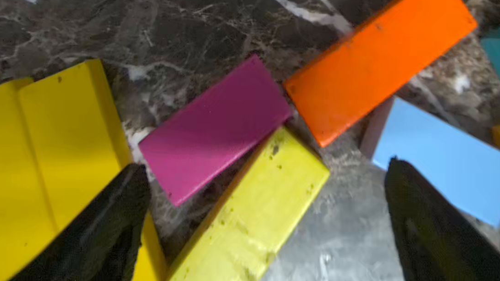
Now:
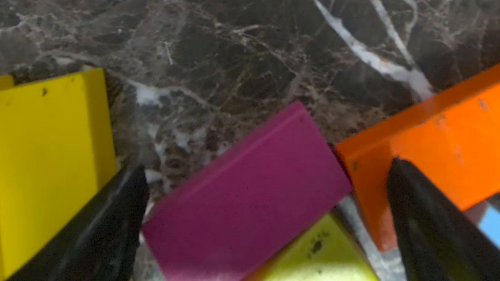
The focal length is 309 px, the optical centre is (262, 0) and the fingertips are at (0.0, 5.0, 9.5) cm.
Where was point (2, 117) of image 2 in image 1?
[32, 103]
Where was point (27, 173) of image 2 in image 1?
[57, 140]
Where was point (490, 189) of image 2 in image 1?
[393, 88]
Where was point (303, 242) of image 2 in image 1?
[265, 149]
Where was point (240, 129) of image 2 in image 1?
[211, 83]
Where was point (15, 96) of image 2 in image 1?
[39, 86]
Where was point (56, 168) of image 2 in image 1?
[78, 133]
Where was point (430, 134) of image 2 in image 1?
[344, 57]
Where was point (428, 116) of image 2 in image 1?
[341, 44]
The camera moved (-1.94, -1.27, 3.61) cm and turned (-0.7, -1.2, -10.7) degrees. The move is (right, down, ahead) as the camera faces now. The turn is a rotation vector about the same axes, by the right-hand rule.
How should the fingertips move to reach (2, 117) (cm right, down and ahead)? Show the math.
Match in image 1: (32, 103)
Lens distortion: small
Corrected for the turn = (32, 103) rotated by (0.7, 1.2, 10.7) degrees = (28, 54)
Disparity in y = 54 - 117 = -63 px
Pixels from centre = 54 - 0 = 54 px
Depth = (focal length * move down - pixels from centre * move ahead) / disparity = (309 * (-1.27) - 54 * 3.61) / (-63) = (-392.43 - 194.94) / (-63) = -587.37 / (-63) = 9.3 cm
Right of the camera: about -7.9 cm
Down from the camera: about 3.3 cm
From the fingertips = (right, down, depth) - fingertips = (-7.9, 3.3, 9.3) - (0.0, 5.0, 9.5) = (-7.9, -1.7, -0.2) cm
Between the fingers? no
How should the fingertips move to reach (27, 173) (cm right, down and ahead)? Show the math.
Match in image 1: (57, 140)
Lens distortion: small
Corrected for the turn = (57, 140) rotated by (0.7, 1.2, 10.7) degrees = (46, 95)
Disparity in y = 95 - 173 = -78 px
Pixels from centre = 95 - 0 = 95 px
Depth = (focal length * move down - pixels from centre * move ahead) / disparity = (309 * (-1.27) - 95 * 3.61) / (-78) = (-392.43 - 342.95) / (-78) = -735.38 / (-78) = 9.4 cm
Right of the camera: about -7.2 cm
Down from the camera: about 5.0 cm
From the fingertips = (right, down, depth) - fingertips = (-7.2, 5.0, 9.4) - (0.0, 5.0, 9.5) = (-7.2, 0.0, -0.1) cm
Between the fingers? no
